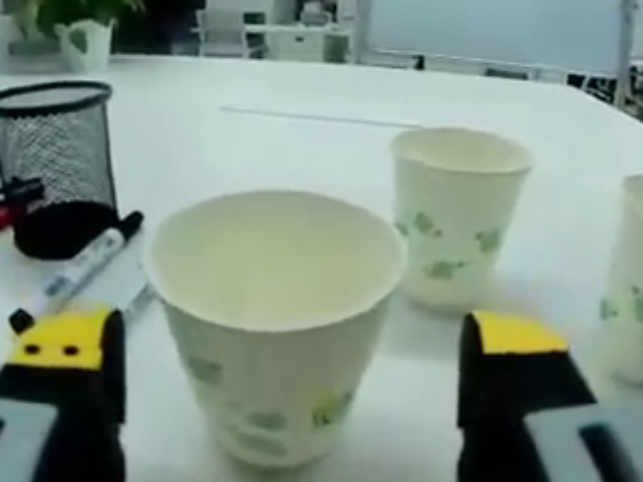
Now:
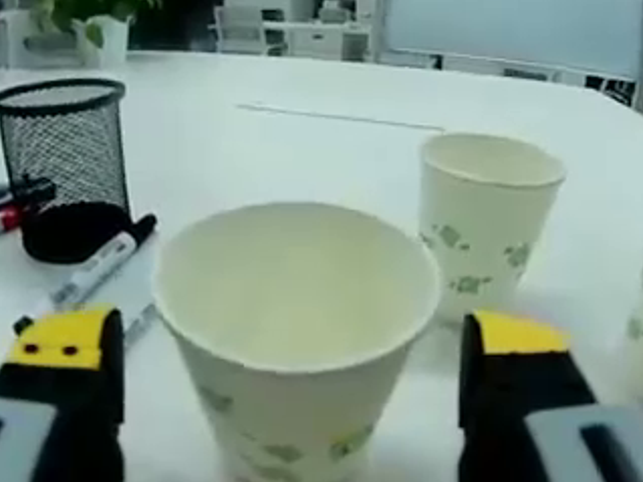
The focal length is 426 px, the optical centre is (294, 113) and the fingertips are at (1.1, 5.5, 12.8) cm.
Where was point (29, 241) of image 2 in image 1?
[20, 238]
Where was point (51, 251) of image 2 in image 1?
[42, 247]
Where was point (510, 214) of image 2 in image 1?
[481, 201]
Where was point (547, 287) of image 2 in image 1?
[520, 271]
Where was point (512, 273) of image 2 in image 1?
[486, 257]
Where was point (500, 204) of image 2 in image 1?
[471, 192]
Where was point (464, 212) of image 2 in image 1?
[437, 200]
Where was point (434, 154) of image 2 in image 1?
[407, 147]
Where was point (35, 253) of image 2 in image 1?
[26, 250]
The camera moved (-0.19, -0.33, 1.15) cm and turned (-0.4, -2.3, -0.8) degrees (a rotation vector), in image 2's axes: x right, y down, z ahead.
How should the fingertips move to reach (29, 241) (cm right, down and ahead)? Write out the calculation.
In image 1: (20, 238)
Lens distortion: too large to triangulate
Depth: about 21.5 cm
Right of the camera: about -16.3 cm
Down from the camera: about 7.8 cm
Offset = (right, down, depth) - fingertips = (-16.3, 7.8, 21.5) - (1.1, 5.5, 12.8) = (-17.4, 2.3, 8.7) cm
Between the fingers? no
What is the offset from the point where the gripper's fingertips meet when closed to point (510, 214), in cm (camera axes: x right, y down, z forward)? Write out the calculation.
In image 1: (481, 201)
Lens distortion: too large to triangulate
Depth: about 15.5 cm
Right of the camera: about 8.8 cm
Down from the camera: about 4.1 cm
Offset = (right, down, depth) - fingertips = (8.8, 4.1, 15.5) - (1.1, 5.5, 12.8) = (7.7, -1.4, 2.7) cm
Between the fingers? no
